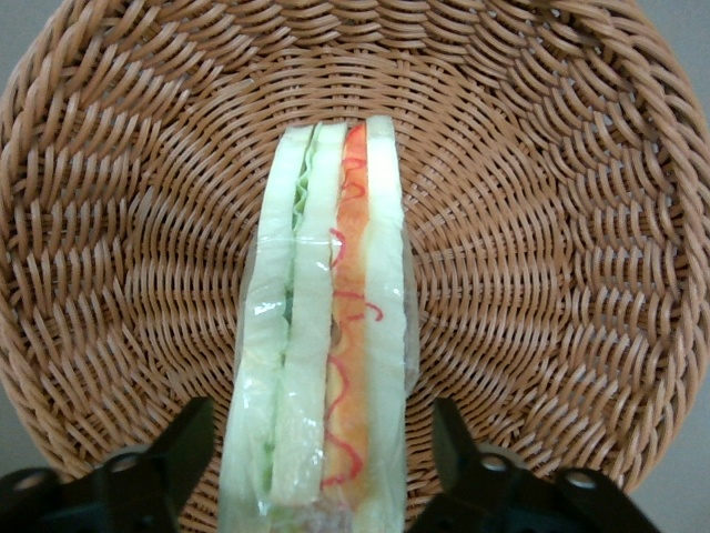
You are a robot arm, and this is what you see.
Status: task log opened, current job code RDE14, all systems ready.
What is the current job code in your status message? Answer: The current job code is RDE14.
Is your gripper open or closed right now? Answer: My gripper is open.
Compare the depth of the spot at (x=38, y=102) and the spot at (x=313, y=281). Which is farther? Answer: the spot at (x=38, y=102)
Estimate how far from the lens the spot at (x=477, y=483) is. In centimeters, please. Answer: 10.1 centimetres
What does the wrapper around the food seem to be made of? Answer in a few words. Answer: Clear, thin plastic
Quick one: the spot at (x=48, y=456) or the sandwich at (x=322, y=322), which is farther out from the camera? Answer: the spot at (x=48, y=456)
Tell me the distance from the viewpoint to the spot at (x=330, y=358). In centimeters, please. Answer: 12.1 centimetres
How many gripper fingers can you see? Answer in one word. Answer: Two
